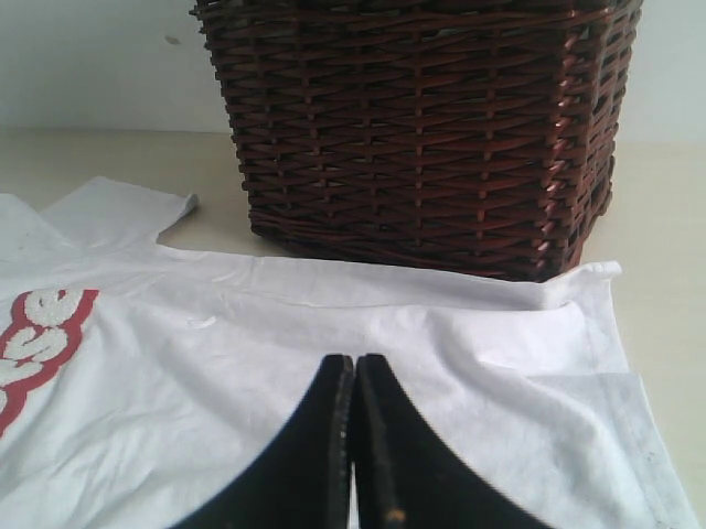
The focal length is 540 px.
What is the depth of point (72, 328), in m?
0.384
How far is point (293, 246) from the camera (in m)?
0.467
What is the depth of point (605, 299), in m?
0.362
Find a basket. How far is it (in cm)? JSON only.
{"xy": [415, 132], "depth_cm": 34.6}
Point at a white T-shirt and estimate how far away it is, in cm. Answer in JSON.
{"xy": [158, 363], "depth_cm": 35.1}
